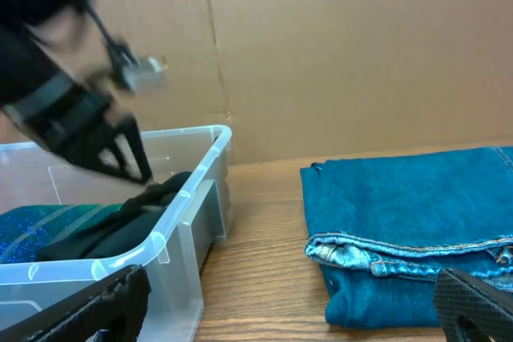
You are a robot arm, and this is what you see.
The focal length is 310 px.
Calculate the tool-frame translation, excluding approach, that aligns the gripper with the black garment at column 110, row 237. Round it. Left 17 centimetres, down 11 centimetres
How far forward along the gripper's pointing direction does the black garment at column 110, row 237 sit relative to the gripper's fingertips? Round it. Approximately 16 centimetres
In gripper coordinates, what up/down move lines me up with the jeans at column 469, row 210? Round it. Down 11 centimetres
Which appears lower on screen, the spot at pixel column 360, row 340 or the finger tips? The spot at pixel column 360, row 340
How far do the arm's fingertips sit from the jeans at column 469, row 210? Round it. Approximately 31 centimetres
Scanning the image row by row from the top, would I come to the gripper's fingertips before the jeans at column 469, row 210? No
